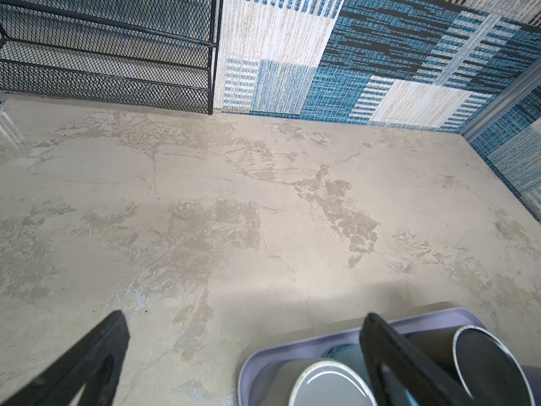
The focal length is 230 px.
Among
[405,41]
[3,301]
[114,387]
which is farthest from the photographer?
[405,41]

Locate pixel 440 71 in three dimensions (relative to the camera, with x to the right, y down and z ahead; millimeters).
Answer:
(407, -297, 577)

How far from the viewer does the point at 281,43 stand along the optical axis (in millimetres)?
441

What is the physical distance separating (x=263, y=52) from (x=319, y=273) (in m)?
0.401

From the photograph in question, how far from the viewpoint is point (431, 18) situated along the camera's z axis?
0.473 metres

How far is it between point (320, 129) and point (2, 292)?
590mm

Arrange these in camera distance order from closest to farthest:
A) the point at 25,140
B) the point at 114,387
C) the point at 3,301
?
1. the point at 114,387
2. the point at 3,301
3. the point at 25,140

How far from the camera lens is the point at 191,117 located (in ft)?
1.506

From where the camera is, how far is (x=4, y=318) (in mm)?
222

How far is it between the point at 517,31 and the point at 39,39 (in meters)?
0.944

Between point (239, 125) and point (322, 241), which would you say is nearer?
point (322, 241)

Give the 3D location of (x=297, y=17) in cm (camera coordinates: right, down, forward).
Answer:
(4.7, -31.8, 41.3)

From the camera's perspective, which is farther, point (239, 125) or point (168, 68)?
point (239, 125)

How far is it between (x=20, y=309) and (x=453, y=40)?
0.853m

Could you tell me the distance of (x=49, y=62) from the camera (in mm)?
348

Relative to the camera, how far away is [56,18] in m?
0.318

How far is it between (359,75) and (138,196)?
527mm

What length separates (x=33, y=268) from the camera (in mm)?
251

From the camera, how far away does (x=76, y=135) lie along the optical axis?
360 millimetres

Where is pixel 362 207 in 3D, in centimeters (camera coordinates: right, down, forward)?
(17.5, 0.7, 45.5)

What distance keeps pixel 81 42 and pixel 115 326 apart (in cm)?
47.8

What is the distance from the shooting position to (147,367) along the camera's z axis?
240 mm

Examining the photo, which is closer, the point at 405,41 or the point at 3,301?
the point at 3,301
